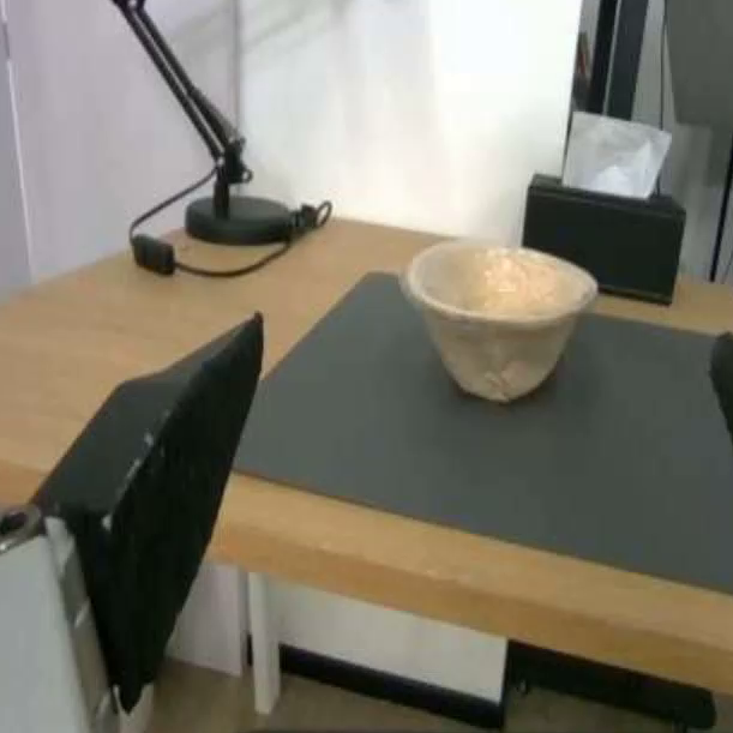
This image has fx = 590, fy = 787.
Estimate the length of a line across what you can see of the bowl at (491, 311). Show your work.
Actual span ≈ 13.4 cm
Opposite edges: (410, 264), (561, 352)
Apparent span = √((561 − 410)² + (352 − 264)²) = 175 px
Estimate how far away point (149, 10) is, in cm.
93.3
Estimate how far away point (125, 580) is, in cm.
8.3
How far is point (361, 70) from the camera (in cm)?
91.7
